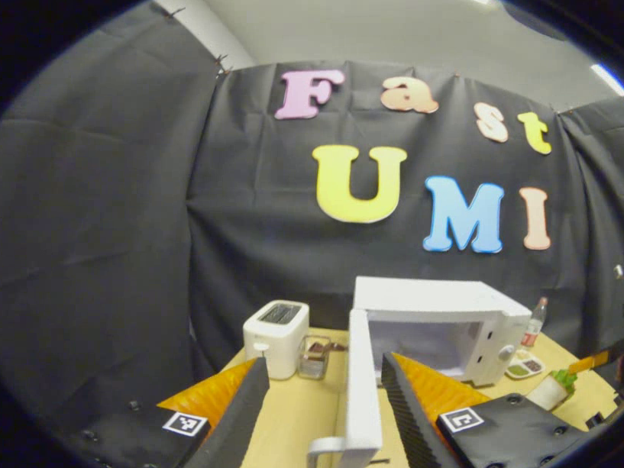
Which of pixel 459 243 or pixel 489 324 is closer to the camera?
pixel 489 324

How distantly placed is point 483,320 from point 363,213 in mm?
559

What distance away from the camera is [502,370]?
0.384 meters

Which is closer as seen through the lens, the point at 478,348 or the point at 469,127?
the point at 478,348

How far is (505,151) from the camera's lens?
76.3 centimetres

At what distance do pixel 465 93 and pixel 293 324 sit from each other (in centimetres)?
127.2

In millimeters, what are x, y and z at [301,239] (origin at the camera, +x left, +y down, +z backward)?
(38, 21, -863)

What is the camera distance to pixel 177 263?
2.679 ft

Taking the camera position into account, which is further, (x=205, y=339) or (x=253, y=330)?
(x=205, y=339)

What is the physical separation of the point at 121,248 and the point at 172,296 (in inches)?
11.93

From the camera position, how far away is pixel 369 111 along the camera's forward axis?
862 mm

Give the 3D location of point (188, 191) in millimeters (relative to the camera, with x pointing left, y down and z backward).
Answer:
(494, -203, -880)

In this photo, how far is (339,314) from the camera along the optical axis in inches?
33.54

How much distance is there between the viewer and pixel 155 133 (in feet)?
2.147

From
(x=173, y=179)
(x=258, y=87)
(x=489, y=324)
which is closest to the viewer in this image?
(x=489, y=324)

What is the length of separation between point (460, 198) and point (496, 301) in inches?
19.77

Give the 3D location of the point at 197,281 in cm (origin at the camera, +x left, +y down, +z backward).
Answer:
(48.6, 21.7, -93.4)

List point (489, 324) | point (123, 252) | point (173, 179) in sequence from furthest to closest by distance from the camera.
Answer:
point (173, 179) → point (123, 252) → point (489, 324)

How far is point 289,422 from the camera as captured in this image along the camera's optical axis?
365mm

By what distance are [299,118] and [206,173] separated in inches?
17.43

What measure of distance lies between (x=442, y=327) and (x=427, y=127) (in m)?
0.845

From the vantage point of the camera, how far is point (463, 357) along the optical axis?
18.68 inches

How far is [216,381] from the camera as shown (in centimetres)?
10.3
